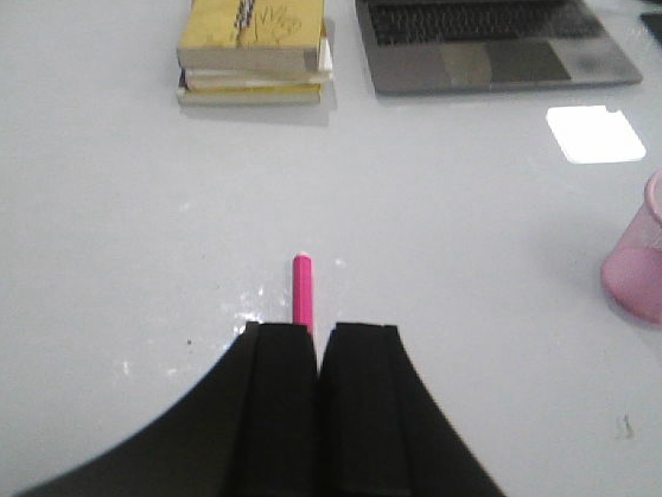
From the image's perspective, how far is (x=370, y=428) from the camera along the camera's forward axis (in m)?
0.08

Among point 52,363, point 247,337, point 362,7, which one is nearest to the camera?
point 247,337

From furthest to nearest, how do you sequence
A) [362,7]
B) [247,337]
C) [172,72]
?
[362,7] → [172,72] → [247,337]

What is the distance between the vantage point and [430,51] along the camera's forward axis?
0.68m

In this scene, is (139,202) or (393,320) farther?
(139,202)

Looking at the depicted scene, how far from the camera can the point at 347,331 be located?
112mm

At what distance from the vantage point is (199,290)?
1.541ft

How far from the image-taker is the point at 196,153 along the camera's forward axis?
22.57 inches

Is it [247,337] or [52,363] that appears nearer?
[247,337]

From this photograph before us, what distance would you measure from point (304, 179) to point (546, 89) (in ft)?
0.99

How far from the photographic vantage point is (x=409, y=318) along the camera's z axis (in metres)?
0.46

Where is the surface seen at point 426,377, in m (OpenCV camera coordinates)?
(0.069, 0.094, 0.426)

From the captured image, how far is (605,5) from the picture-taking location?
776 millimetres

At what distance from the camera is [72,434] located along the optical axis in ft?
1.29

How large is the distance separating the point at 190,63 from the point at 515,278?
381 mm

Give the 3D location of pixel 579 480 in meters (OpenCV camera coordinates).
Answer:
(0.160, 0.149, 0.384)

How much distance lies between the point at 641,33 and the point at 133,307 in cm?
68.2

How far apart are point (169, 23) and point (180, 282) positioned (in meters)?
0.41

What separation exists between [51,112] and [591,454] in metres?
0.58

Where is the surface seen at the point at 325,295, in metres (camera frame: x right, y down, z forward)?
(-0.004, 0.038, 0.469)

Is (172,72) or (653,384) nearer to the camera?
(653,384)

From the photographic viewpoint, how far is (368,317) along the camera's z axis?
1.500ft
